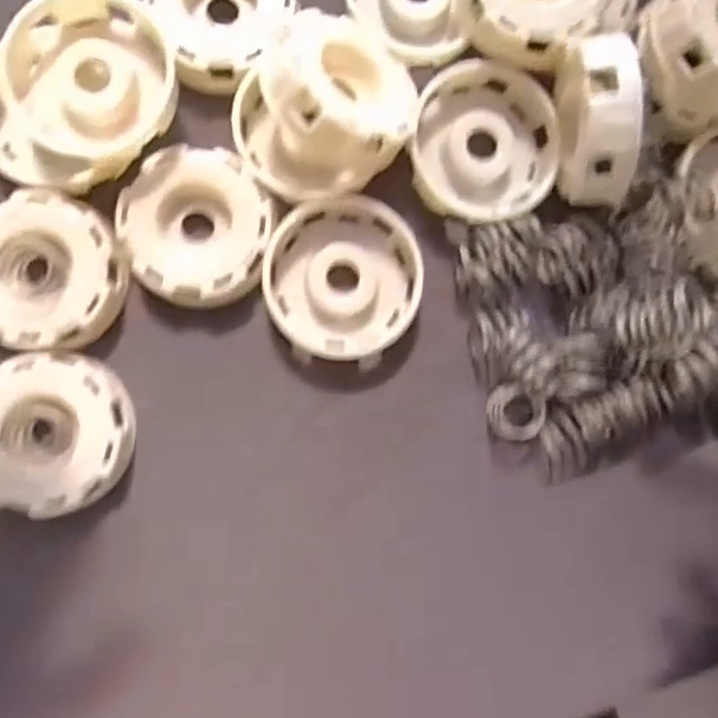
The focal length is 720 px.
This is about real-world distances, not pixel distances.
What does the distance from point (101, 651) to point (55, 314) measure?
0.146 metres

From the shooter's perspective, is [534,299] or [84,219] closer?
[84,219]

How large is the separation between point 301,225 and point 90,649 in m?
0.207

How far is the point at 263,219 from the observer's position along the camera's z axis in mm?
308

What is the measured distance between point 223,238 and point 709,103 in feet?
0.730

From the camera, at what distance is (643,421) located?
0.315 meters

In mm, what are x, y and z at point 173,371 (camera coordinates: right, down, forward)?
(-83, 6, 321)

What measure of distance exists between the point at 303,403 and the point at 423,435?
5.6 cm

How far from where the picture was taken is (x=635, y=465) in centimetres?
33.3

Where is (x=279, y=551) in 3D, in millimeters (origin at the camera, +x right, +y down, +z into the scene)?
(-36, 87, 325)

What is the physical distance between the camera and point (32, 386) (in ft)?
0.974

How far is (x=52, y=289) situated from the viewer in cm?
30.1

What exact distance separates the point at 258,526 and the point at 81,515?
0.253ft

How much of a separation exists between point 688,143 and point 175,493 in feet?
0.923

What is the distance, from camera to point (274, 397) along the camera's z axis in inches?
12.74

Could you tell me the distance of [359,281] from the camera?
0.318m

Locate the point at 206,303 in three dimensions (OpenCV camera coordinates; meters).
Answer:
(-0.065, -0.024, 0.308)

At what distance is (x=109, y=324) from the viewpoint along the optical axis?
0.318 meters

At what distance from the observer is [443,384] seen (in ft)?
1.076
